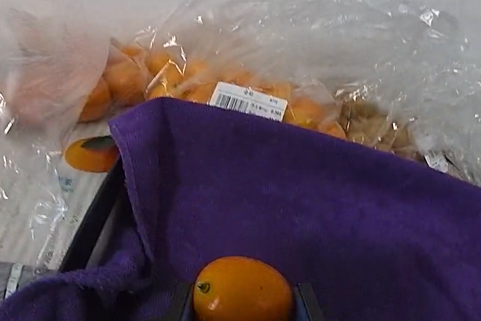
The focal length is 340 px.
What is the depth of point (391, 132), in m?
0.262
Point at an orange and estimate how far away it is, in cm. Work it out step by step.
Location: (241, 297)
Edge pixels: (193, 300), (292, 300)
Span in pixels = 292 - 193 = 99 px
Physical span: about 3.2 cm
Distance = focal length * physical span / span in pixels = 340 * 3.2 / 99 = 11.0 cm
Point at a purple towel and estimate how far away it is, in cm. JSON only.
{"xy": [423, 260], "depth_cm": 20.9}
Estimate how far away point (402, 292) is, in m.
0.185
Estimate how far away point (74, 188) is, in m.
0.191
